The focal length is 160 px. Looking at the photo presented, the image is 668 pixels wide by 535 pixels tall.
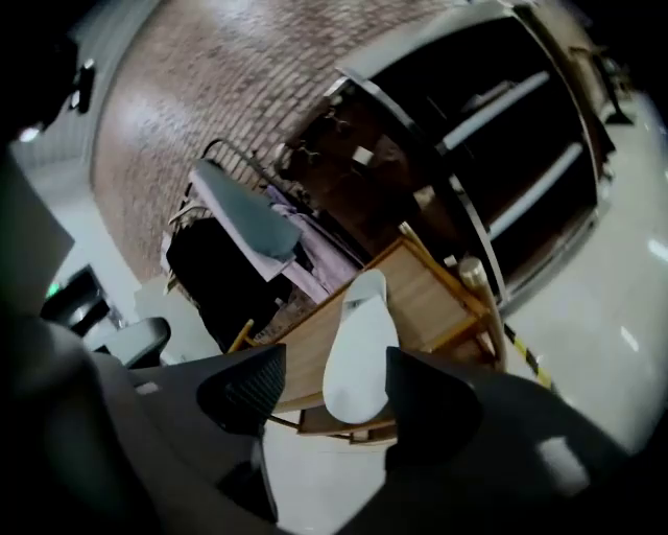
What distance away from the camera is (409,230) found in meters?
0.325

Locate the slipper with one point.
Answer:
(358, 349)

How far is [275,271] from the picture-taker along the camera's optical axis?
470 millimetres

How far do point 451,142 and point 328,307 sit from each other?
1.793 ft

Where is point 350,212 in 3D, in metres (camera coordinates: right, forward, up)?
(0.040, 0.425, 0.151)

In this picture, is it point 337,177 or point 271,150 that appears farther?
point 271,150

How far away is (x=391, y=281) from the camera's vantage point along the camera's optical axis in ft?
0.969

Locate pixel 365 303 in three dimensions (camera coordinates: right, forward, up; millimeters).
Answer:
(50, 255, -61)

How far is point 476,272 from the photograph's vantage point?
117mm

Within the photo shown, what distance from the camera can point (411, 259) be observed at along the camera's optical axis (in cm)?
29.3

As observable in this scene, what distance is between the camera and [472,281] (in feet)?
0.401

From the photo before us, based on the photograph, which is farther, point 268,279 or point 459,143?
point 268,279

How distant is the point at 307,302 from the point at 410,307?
3.201ft

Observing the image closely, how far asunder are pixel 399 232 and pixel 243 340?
2.190 feet

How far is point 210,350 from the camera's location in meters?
1.139

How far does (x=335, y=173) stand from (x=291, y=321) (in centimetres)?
114.3

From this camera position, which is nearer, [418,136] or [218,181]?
[418,136]

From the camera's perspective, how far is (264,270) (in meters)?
0.466
